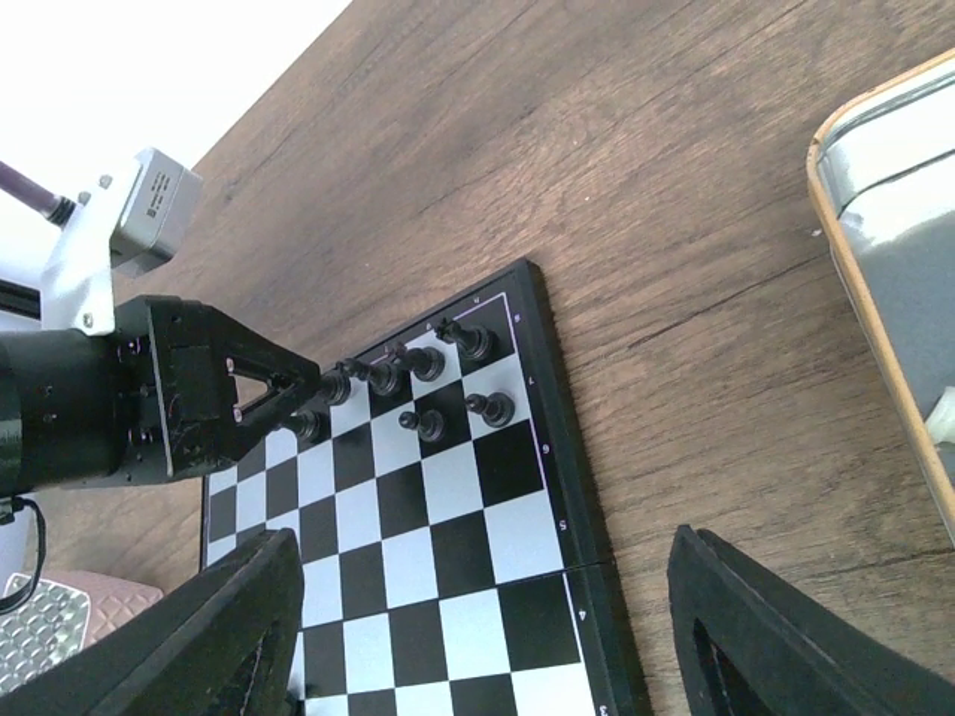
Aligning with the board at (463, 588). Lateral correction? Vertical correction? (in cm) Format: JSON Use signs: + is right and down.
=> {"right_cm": -0.8, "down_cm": 12.5}
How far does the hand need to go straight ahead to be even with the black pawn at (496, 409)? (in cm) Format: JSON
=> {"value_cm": 14.9}
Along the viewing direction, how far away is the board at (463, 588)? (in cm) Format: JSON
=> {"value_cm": 25.0}
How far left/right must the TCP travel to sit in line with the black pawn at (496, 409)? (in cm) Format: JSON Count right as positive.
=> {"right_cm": 0.6}
